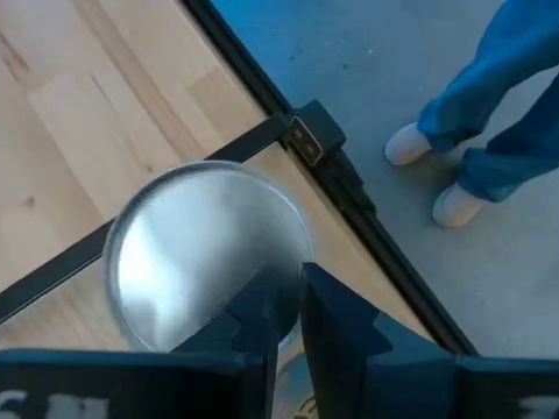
(1) Which sits in front relative to the camera, the can at (198, 262) or the point at (297, 50)?
Solution: Looking at the can at (198, 262) and the point at (297, 50), what sits nearer the lens is the can at (198, 262).
(2) please estimate depth for the point at (453, 170)
Round it.
Solution: From where the picture was taken, the point at (453, 170) is about 1.20 metres away.
(3) Has the point at (317, 52) got more than 3.1 metres of space between it and the camera?
Solution: no
(4) How far from the can at (198, 262) is the point at (453, 170)? Round it.
Solution: Between the point at (453, 170) and the can at (198, 262), the distance is 1.23 metres.
(5) Which has more distance from the camera: the point at (39, 309) or the point at (443, 275)?
Solution: Of the point at (443, 275) and the point at (39, 309), the camera is farther from the point at (443, 275).
(6) From this vantage point, how far off is the point at (312, 322)? Round it.
Solution: Relative to the camera, the point at (312, 322) sits at a depth of 0.09 metres.
(7) Could you check if the point at (168, 326) is closer to the camera than 0.07 metres?
Solution: no
